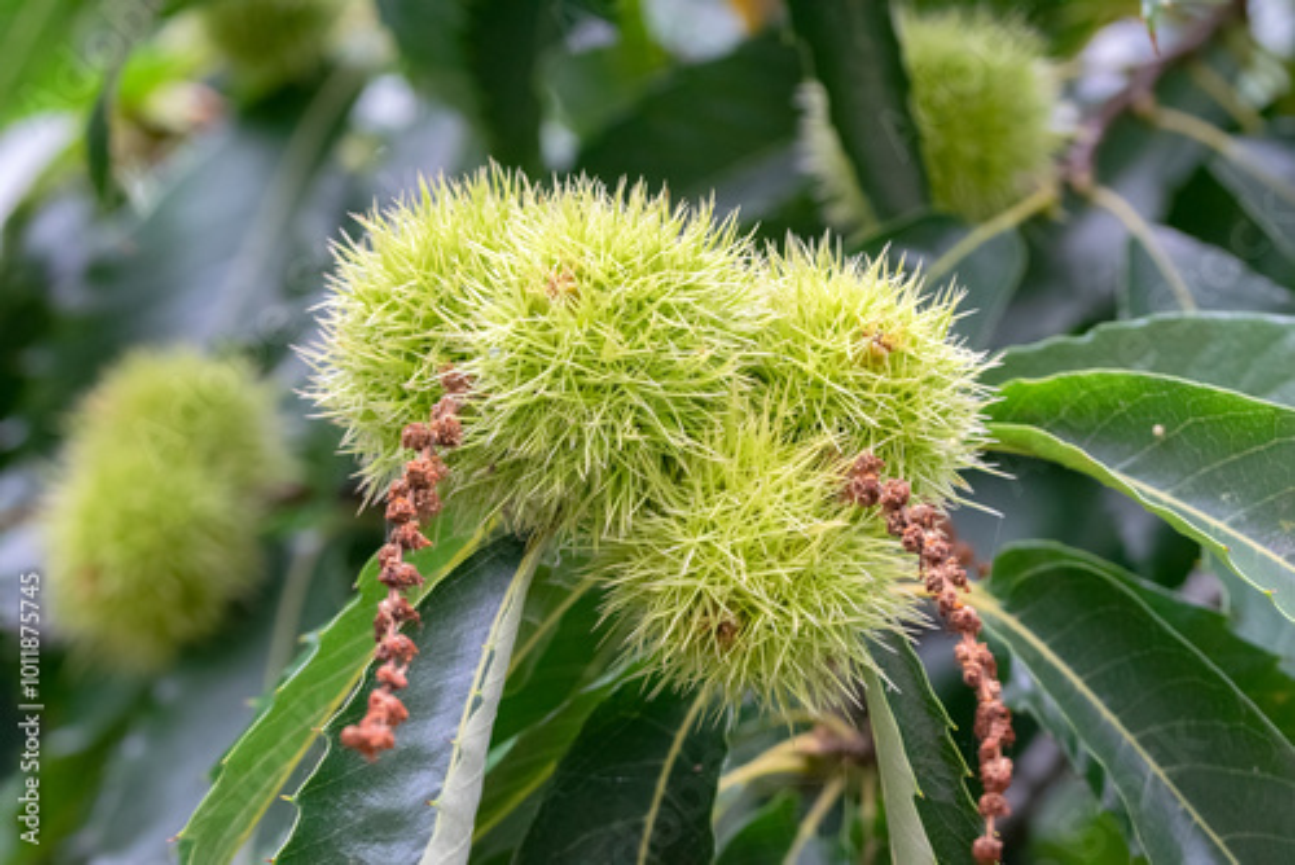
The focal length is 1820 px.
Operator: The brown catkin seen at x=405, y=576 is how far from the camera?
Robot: 299mm
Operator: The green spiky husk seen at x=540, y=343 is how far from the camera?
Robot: 313mm
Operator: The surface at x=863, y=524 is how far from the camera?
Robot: 318mm
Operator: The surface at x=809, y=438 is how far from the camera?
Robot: 322mm
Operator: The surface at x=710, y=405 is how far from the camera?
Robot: 323mm
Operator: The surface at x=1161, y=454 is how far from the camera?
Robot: 340mm
